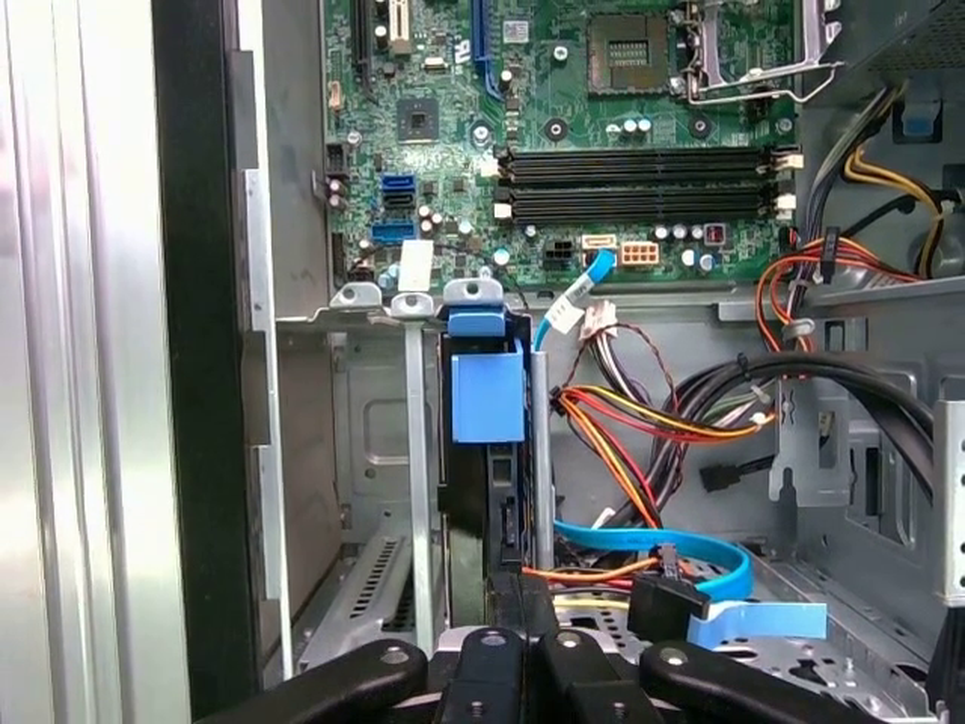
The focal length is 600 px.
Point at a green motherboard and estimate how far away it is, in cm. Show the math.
Position in the image: (490, 124)
Opposite edges: (326, 144), (792, 144)
Apparent size = 792 − 326 = 466 px
Physical size ≈ 24.1 cm
Depth = focal length × physical size ÷ apparent size = 600 × 24.1 ÷ 466 = 31.0 cm
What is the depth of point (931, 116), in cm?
31.6
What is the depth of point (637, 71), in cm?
30.6
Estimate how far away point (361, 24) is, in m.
0.299
